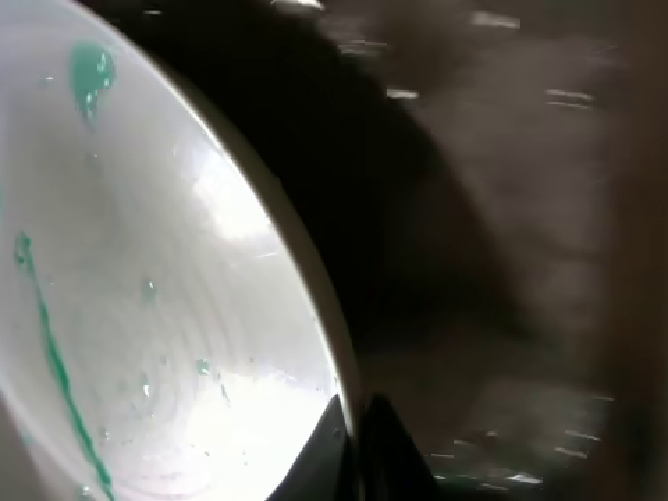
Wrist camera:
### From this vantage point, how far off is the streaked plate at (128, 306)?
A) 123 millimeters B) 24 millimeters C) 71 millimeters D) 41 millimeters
A

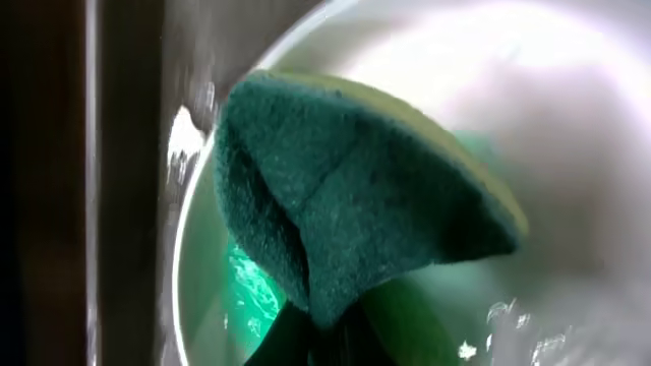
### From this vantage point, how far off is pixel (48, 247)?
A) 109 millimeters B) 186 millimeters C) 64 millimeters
A

